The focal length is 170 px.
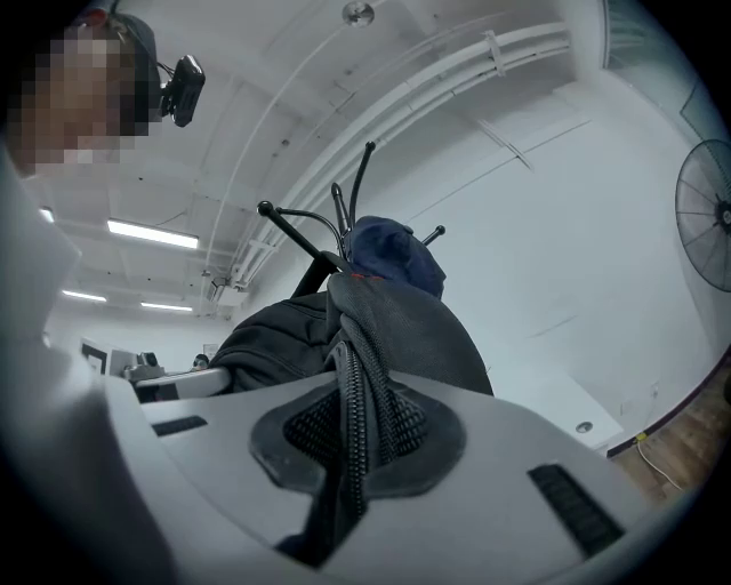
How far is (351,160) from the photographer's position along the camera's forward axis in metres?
1.221

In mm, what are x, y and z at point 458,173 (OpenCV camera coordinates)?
(696, -860, 1063)

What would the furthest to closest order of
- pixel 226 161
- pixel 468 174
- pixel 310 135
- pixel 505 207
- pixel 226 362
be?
pixel 226 161
pixel 310 135
pixel 468 174
pixel 505 207
pixel 226 362

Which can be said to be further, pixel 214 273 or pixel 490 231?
pixel 214 273

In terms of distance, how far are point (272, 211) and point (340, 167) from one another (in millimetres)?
1388

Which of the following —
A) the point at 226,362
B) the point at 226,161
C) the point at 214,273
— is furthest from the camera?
the point at 214,273

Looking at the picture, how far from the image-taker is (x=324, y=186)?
4.575 ft

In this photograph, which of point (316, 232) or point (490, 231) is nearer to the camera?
point (490, 231)

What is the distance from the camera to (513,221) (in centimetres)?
82.9

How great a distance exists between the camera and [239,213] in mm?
2143

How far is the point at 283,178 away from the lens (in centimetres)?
201.4

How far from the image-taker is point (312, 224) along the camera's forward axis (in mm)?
2125

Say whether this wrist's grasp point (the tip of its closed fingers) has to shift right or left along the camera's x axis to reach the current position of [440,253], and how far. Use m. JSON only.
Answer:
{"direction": "right", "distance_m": 0.521}

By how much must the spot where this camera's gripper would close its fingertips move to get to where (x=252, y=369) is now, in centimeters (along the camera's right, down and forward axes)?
(-10.9, 3.1, 4.3)

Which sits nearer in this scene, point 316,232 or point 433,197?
point 433,197

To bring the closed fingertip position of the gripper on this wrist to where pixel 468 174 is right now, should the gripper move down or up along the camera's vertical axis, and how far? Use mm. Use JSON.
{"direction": "up", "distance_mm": 878}

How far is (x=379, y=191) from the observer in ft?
4.975

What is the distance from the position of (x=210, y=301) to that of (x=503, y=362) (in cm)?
451.5

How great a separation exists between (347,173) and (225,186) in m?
1.807

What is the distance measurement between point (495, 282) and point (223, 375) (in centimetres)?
119.0

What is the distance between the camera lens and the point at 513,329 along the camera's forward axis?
2.605 ft

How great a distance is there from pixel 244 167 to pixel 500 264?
282.7 cm

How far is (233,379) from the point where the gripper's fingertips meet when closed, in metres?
0.132

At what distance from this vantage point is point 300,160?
1.864m

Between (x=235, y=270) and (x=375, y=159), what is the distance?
104.43 inches

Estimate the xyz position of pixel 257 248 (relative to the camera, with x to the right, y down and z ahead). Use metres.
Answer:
(-1.321, -0.481, 1.888)

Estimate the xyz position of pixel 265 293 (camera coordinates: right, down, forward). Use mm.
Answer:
(-1745, 92, 2770)
